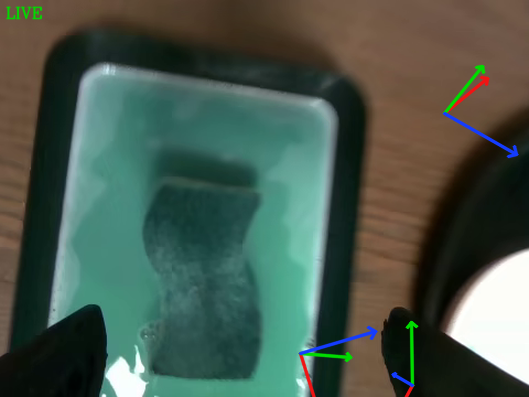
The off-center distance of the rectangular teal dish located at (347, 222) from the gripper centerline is 0.072 m right.
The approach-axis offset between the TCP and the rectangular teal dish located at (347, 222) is 0.147 m.
